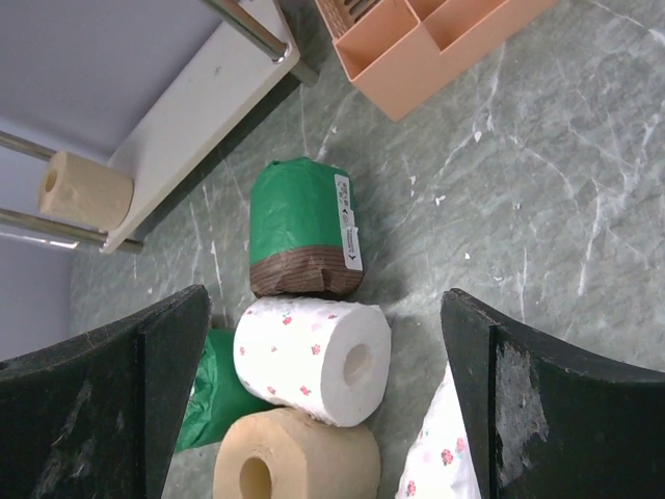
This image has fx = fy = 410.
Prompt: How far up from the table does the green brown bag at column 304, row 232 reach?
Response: 103mm

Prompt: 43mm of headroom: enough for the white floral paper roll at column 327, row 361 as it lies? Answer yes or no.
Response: No

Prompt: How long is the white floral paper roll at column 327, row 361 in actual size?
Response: 149mm

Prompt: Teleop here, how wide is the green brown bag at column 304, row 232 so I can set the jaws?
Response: 110mm

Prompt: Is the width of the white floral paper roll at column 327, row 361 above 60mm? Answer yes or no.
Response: Yes

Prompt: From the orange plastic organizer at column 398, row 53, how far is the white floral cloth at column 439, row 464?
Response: 350mm

